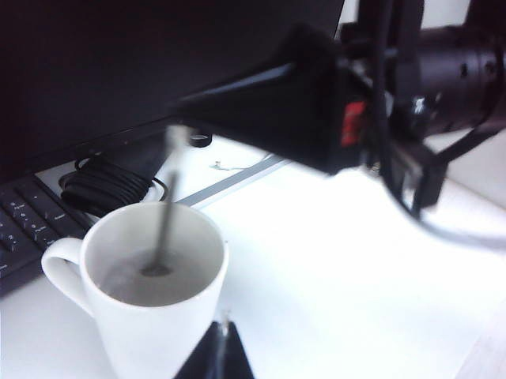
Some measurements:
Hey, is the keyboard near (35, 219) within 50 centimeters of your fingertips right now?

yes

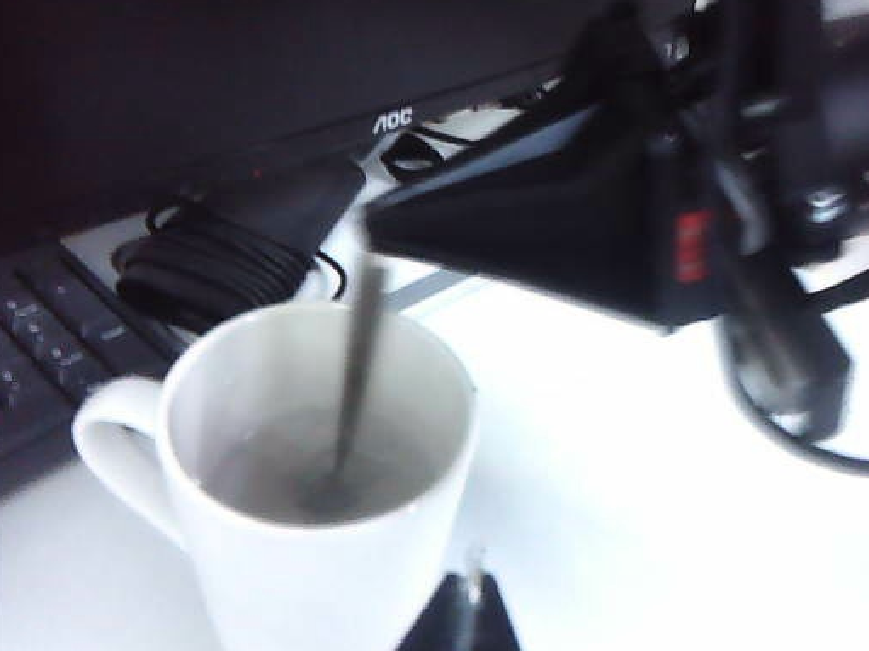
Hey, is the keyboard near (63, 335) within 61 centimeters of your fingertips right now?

yes

